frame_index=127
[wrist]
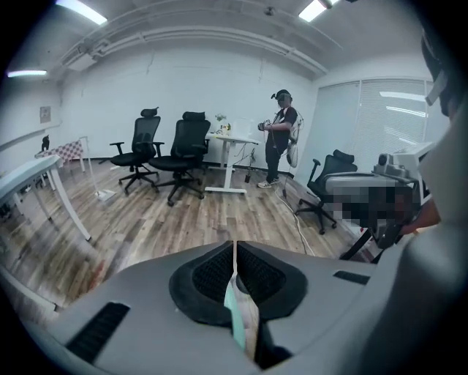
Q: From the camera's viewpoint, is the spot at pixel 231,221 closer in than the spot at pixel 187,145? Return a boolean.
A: true
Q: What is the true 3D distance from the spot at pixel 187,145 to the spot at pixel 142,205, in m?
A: 0.93
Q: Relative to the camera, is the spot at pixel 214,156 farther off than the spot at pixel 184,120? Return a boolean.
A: true
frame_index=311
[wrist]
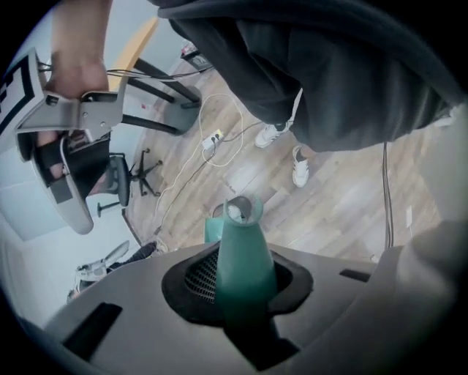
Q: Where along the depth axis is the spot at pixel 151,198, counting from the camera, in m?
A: 1.34
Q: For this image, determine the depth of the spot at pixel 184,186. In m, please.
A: 1.08
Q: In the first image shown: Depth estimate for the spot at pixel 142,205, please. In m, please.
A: 1.04
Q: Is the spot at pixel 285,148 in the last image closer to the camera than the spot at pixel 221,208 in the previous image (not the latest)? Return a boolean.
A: true
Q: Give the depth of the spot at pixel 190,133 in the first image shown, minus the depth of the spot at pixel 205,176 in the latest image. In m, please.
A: 0.41
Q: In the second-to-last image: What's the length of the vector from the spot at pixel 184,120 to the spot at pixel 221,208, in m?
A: 1.33
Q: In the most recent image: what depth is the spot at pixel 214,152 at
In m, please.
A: 0.91
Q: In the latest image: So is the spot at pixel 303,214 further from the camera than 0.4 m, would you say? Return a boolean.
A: true
